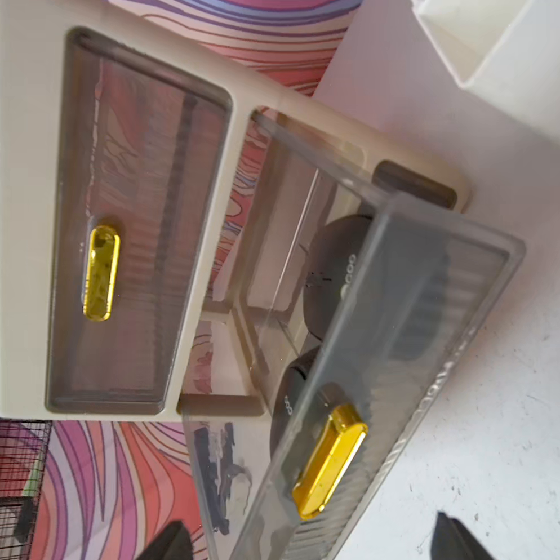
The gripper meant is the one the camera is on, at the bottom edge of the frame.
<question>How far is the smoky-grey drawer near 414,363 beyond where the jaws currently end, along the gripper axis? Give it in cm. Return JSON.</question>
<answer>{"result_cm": 5.7}</answer>
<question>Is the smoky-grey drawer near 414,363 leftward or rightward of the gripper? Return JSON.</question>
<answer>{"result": "right"}</answer>
